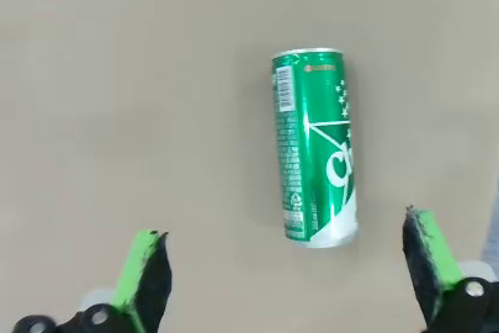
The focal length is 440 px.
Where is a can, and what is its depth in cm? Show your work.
Location: (309, 78)
Edge pixels: (308, 48), (322, 247)
Size in pixels = √((322 − 308)² + (247 − 48)²) = 199 px
Actual size ≈ 13.3 cm
Depth = focal length × actual size / size in pixels = 440 × 13.3 / 199 = 29.4 cm
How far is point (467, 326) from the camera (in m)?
0.086
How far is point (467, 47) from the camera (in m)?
0.334
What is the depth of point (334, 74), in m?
0.294
